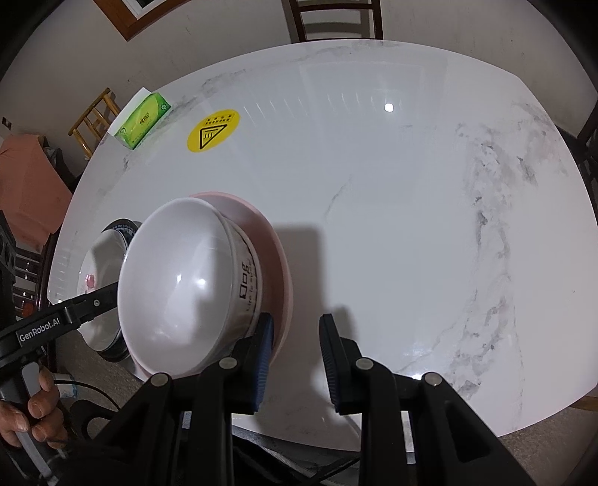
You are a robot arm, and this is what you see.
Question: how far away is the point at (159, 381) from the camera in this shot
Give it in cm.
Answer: 6.2cm

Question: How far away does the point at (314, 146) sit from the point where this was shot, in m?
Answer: 0.248m

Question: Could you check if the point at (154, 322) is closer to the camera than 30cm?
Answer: yep

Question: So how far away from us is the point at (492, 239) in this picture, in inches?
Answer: 6.7in

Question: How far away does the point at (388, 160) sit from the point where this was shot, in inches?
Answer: 8.7in

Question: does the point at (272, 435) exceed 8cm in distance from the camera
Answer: yep

